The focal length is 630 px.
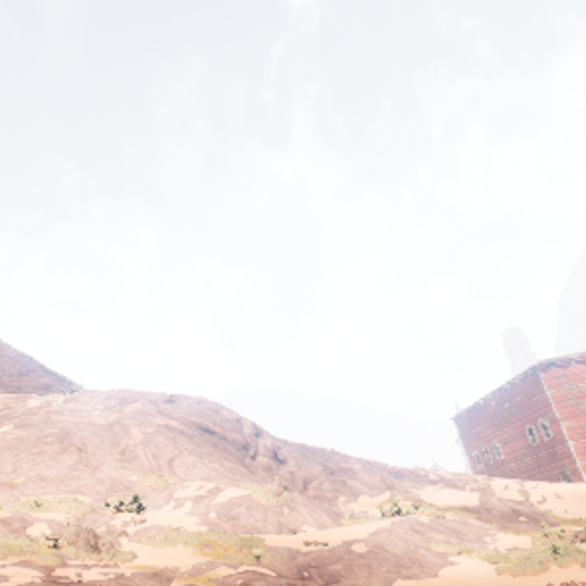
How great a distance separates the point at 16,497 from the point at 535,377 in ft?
146

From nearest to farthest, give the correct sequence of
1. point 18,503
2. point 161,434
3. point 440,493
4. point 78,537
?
point 78,537 → point 18,503 → point 161,434 → point 440,493

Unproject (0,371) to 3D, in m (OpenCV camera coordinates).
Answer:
(-17.32, 4.77, 35.59)

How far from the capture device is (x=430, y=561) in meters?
14.5

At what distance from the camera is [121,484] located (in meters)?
18.0

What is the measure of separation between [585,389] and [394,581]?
4413cm

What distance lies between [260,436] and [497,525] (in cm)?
1260

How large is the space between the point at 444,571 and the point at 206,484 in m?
7.42

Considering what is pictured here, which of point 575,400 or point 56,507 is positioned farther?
point 575,400

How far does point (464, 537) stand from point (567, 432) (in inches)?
1418

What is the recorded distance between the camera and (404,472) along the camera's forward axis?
36.4m

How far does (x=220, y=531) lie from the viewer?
13.9 meters

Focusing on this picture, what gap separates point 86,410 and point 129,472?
5473mm

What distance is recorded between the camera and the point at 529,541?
19.2 m

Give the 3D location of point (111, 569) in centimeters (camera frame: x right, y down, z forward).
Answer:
(-320, 488, 1066)

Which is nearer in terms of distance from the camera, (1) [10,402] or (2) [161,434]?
(2) [161,434]

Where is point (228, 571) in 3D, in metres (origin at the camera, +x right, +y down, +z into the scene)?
(-1.20, 5.03, 11.13)

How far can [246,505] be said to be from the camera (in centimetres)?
1647

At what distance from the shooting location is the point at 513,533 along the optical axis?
22138mm

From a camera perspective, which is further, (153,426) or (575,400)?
(575,400)

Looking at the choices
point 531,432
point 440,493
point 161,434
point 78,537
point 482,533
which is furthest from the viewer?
point 531,432

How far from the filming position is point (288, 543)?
532 inches

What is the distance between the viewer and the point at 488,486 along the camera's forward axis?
34980 millimetres
